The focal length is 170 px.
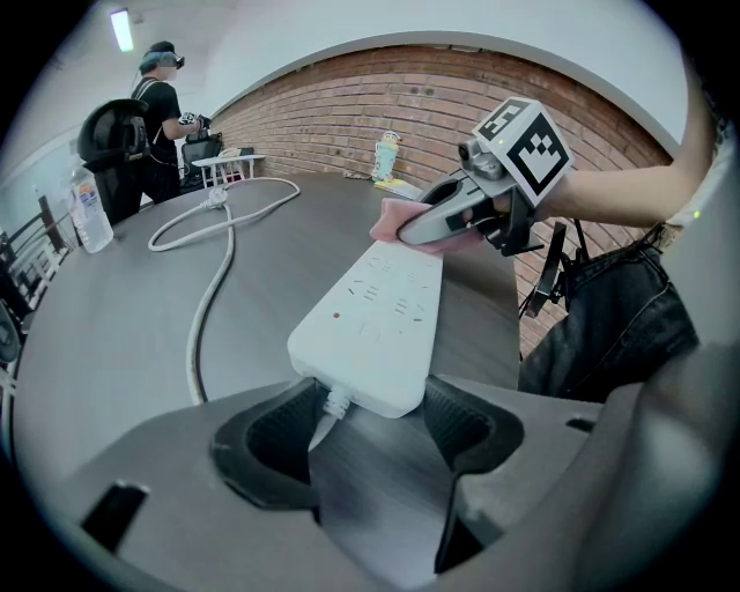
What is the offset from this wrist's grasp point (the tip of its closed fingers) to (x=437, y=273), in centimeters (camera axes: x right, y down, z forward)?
(6.3, -7.5, 6.7)

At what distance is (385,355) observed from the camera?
99mm

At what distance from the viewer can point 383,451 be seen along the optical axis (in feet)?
0.270

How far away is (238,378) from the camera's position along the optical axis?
9.4 cm

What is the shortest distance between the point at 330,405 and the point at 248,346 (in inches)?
2.88

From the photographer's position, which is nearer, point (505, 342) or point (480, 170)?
point (480, 170)

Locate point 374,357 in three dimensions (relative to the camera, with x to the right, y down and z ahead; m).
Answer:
(0.002, 0.036, 0.097)

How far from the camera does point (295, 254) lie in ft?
0.660

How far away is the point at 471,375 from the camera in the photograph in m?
0.129

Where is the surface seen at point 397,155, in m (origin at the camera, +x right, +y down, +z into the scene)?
(0.126, -0.650, 0.688)

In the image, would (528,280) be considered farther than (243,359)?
Yes

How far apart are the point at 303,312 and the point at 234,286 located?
0.080 metres

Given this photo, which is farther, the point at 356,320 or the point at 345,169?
the point at 345,169

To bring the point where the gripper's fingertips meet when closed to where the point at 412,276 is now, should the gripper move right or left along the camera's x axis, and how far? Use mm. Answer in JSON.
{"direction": "right", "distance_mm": 31}

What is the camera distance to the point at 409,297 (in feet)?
0.460

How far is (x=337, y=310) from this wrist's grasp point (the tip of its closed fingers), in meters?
0.053

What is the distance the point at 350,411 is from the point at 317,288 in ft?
0.372

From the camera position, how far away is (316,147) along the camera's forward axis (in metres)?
0.929

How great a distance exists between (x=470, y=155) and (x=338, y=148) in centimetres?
105.2

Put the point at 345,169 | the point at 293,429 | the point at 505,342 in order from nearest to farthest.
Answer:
the point at 293,429, the point at 505,342, the point at 345,169

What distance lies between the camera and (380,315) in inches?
4.75

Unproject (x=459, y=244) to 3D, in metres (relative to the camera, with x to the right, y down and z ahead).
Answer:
(0.114, -0.064, 0.205)

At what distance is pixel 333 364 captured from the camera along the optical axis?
90 mm

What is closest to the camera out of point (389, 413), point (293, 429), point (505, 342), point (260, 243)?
point (293, 429)

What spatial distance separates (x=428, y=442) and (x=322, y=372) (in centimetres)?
8.2

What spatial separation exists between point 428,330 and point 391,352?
3.5cm

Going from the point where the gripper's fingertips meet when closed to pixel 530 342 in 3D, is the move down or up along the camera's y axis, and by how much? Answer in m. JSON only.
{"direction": "down", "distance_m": 0.179}
